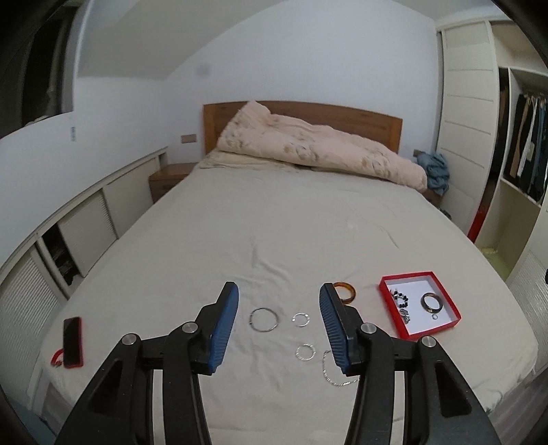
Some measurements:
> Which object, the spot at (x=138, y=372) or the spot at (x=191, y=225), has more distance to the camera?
spot at (x=191, y=225)
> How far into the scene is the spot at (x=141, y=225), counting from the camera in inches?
31.8
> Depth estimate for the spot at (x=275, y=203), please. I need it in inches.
39.1
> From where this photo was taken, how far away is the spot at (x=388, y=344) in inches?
2.5
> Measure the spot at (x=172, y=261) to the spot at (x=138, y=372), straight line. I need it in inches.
25.3
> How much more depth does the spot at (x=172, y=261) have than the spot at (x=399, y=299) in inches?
4.4
